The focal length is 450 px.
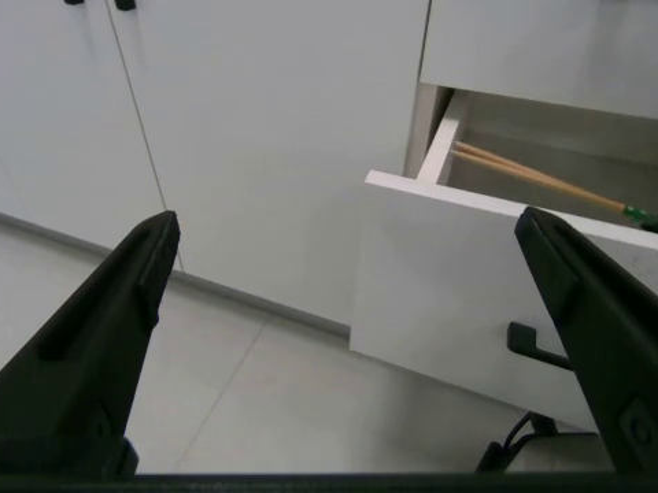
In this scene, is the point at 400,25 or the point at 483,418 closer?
the point at 400,25

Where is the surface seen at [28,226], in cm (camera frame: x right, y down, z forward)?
(-69.1, -4.5, 100.4)

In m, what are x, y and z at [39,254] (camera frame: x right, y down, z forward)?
(-0.639, 0.017, 0.964)

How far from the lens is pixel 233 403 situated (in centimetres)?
74.5

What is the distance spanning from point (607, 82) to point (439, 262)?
23.7cm

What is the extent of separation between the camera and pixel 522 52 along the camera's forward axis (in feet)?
1.36

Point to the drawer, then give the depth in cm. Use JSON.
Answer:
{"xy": [501, 301], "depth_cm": 35.4}

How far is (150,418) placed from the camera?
0.73m

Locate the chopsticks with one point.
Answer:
(540, 178)

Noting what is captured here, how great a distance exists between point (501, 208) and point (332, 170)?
0.29 meters

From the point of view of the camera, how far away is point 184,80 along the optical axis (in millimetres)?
560

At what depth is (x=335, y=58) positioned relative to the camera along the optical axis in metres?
0.48

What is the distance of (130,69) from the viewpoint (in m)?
0.58

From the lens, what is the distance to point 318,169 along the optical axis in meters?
0.57

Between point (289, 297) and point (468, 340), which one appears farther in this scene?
point (289, 297)

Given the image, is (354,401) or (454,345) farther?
(354,401)

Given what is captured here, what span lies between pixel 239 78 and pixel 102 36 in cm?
19.8

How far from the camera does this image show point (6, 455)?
6.1 centimetres

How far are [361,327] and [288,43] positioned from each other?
0.31 m
